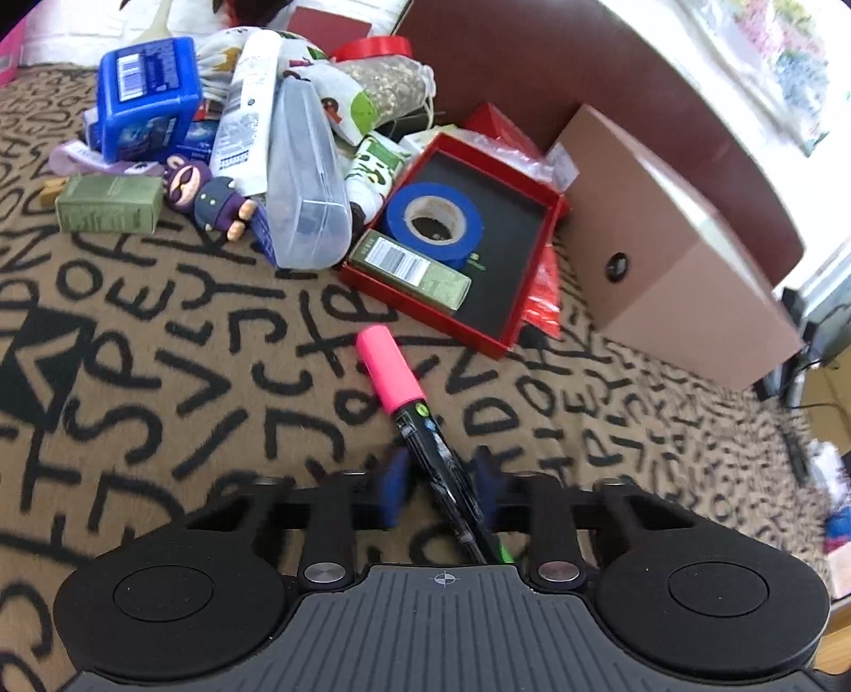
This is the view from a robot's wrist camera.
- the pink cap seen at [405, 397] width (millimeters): 18
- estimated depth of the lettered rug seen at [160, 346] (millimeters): 135
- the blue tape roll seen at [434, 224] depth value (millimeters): 228
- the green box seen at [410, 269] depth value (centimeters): 20.1
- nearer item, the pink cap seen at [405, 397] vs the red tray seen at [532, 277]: pink cap
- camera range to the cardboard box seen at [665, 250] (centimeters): 24.8
